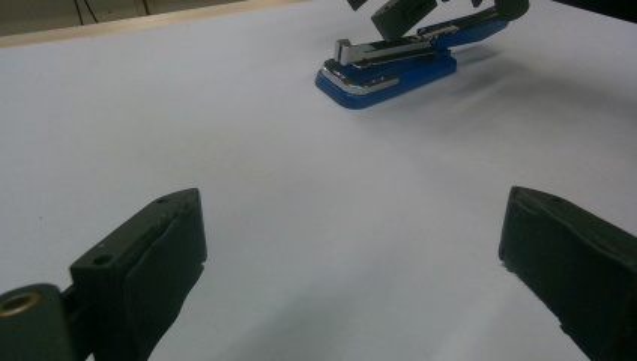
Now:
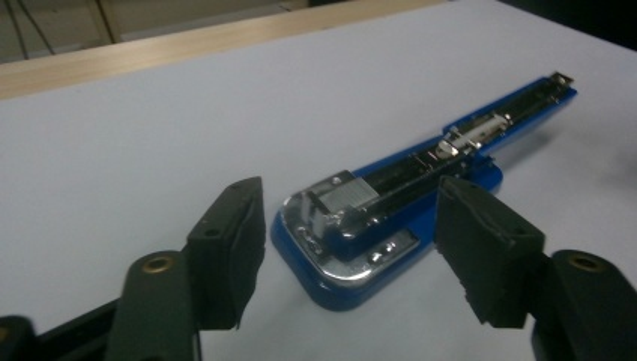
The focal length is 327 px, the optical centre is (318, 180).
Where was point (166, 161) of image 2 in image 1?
[249, 54]
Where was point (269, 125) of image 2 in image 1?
[309, 41]
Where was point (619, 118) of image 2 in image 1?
[553, 44]
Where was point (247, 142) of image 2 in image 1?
[296, 48]
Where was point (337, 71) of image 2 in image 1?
[352, 17]
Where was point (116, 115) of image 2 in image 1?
[214, 34]
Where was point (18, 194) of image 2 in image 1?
[173, 64]
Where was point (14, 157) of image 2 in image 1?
[163, 50]
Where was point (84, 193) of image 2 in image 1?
[207, 65]
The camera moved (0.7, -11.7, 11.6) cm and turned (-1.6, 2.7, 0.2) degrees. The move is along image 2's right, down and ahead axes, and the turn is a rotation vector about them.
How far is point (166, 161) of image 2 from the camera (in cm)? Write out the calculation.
Match in image 1: (249, 54)
Lens distortion: small
Without the rotation = (249, 54) rotated by (1.6, -2.7, -0.2) degrees = (231, 42)
Parallax in y = 42 - 161 = -119 px
Pixels from centre = 42 - 180 = -138 px
Depth = (focal length * move down - pixels from centre * move ahead) / parallax = (327 * (-11.7) - (-138) * 11.6) / (-119) = (-3825.9 - (-1600.8)) / (-119) = -2225.1 / (-119) = 18.7 cm
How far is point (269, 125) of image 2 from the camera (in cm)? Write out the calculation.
Match in image 1: (309, 41)
Lens distortion: small
Without the rotation = (309, 41) rotated by (1.6, -2.7, -0.2) degrees = (293, 30)
Parallax in y = 30 - 125 = -95 px
Pixels from centre = 30 - 180 = -150 px
Depth = (focal length * move down - pixels from centre * move ahead) / parallax = (327 * (-11.7) - (-150) * 11.6) / (-95) = (-3825.9 - (-1740)) / (-95) = -2085.9 / (-95) = 22.0 cm
